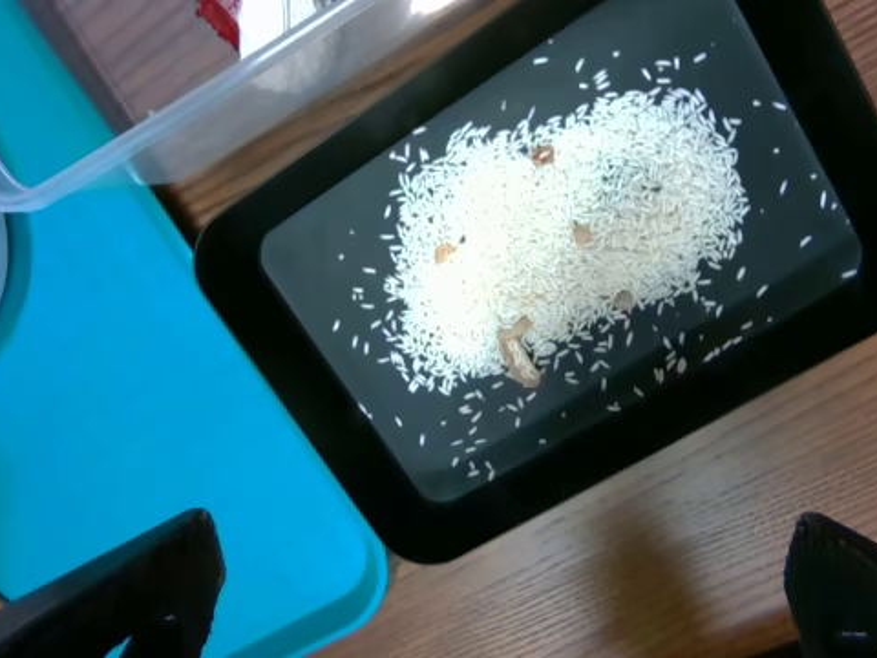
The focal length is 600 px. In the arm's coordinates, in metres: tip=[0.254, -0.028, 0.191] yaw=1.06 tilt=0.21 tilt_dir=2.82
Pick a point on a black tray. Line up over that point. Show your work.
Black tray: at (435, 512)
Where the gripper would land: (519, 307)
Error right in the picture ≈ -0.043 m
Error up in the picture ≈ -0.110 m
Picture right, in the arm's axes = (cos(yaw), sin(yaw)) = (cos(1.06), sin(1.06)) = (0.489, 0.872)
Picture up, in the arm's axes = (-sin(yaw), cos(yaw)) = (-0.872, 0.489)
Move = error right × picture right + error up × picture up = -0.043 × (0.489, 0.872) + (-0.110) × (-0.872, 0.489) = (0.075, -0.091) m
Target = tip + move = (0.254, -0.028) + (0.075, -0.091) = (0.329, -0.119) m
Length of the move = √(0.075² + (-0.091)²) = 0.118 m
Lined up already (within 0.02 m)? 0.118 ≥ 0.02, so no
